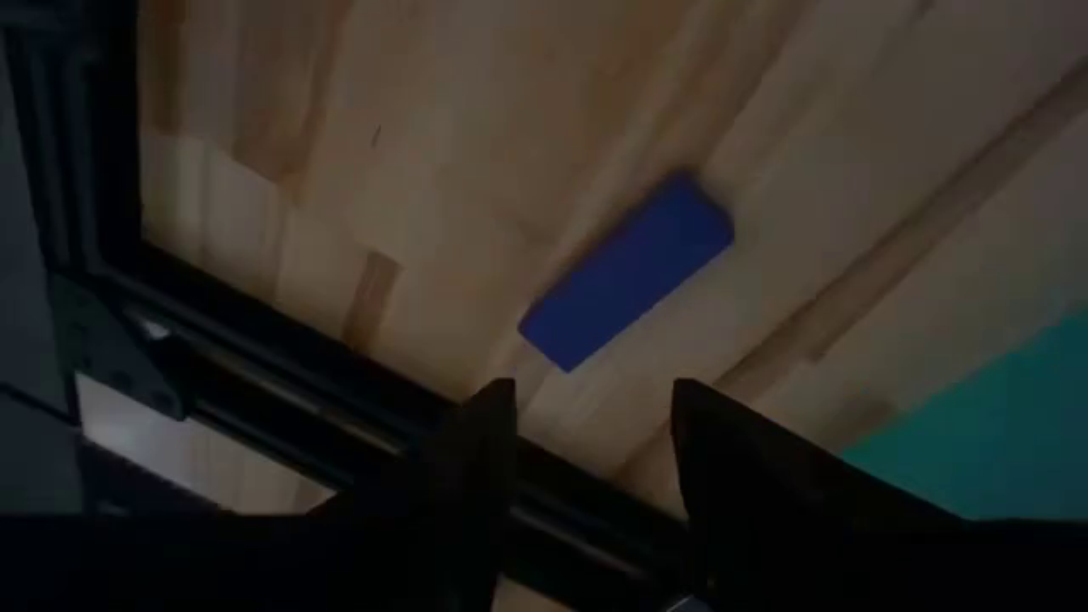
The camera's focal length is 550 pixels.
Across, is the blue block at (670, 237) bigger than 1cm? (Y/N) Y
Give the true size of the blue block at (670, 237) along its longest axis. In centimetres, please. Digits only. 7.3
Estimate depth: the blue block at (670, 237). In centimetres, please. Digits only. 15.6
